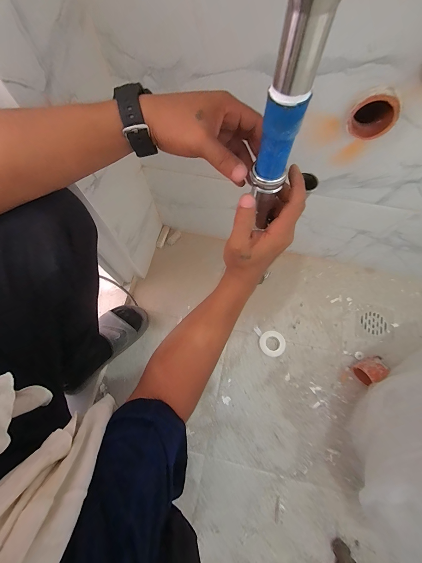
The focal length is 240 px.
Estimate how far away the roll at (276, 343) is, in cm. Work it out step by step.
Edges: (258, 342), (286, 342)
Real span ≈ 7.5 cm
Span in pixels = 286 - 258 = 28 px
Depth = focal length × real span / span in pixels = 240 × 7.5 / 28 = 64.3 cm
